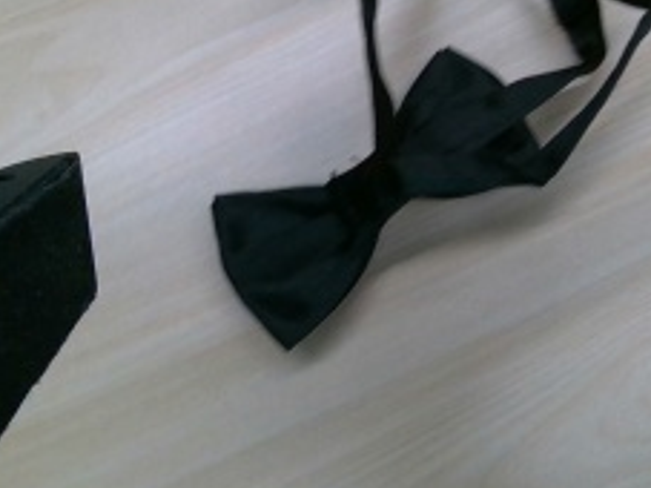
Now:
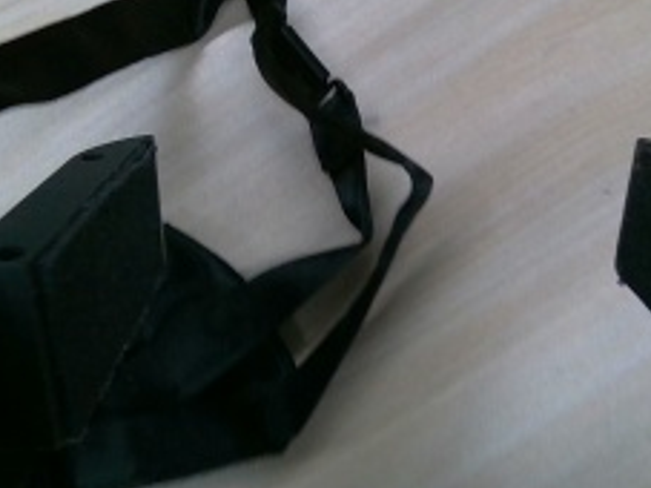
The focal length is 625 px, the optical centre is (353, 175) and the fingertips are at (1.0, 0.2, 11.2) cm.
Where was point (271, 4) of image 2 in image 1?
out of view
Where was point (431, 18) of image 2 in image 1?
out of view
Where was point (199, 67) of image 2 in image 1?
out of view
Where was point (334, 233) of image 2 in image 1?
[569, 62]
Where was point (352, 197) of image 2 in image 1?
[585, 38]
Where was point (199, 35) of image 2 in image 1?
out of view
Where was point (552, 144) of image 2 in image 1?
out of view
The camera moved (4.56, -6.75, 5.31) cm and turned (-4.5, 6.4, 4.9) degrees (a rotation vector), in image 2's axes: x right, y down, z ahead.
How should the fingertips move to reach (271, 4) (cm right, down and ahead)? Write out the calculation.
In image 1: out of view, so can't triangulate
Estimated depth ≈ 15.4 cm
Right of the camera = (x − centre x) × depth / focal length = (271 − 353) × 15.4 / 625 = -2.0 cm
Down from the camera = (y − centre y) × depth / focal length = (4 − 175) × 15.4 / 625 = -4.2 cm
Offset = (right, down, depth) − fingertips = (-2.0, -4.2, 15.4) − (1.0, 0.2, 11.2) = (-3.0, -4.4, 4.2) cm
Between the fingers? no
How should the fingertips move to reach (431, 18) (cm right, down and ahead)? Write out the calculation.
In image 1: out of view, so can't triangulate
Estimated depth ≈ 15.6 cm
Right of the camera = (x − centre x) × depth / focal length = (431 − 353) × 15.6 / 625 = 1.9 cm
Down from the camera = (y − centre y) × depth / focal length = (18 − 175) × 15.6 / 625 = -3.9 cm
Offset = (right, down, depth) − fingertips = (1.9, -3.9, 15.6) − (1.0, 0.2, 11.2) = (0.9, -4.1, 4.4) cm
Between the fingers? no
